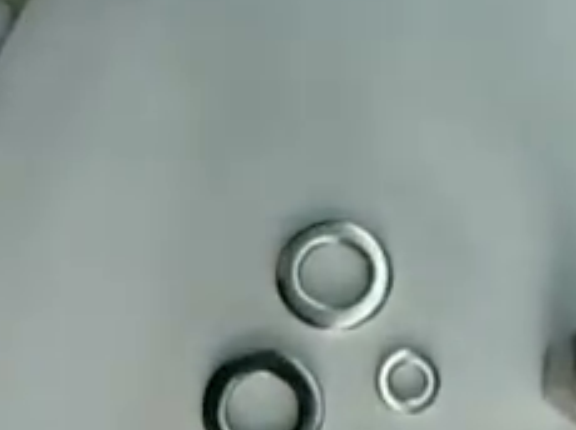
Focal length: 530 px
object width the small washer at (x=401, y=356): 2.0 centimetres
